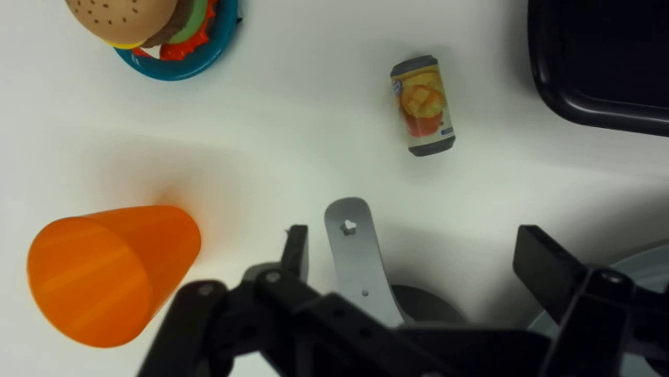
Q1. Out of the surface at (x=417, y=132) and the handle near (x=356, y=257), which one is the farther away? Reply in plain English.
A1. That would be the surface at (x=417, y=132).

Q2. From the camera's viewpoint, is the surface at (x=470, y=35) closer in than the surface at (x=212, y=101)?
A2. yes

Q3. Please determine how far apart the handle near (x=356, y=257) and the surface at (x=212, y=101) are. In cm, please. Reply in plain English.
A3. That's roughly 15.1 centimetres.

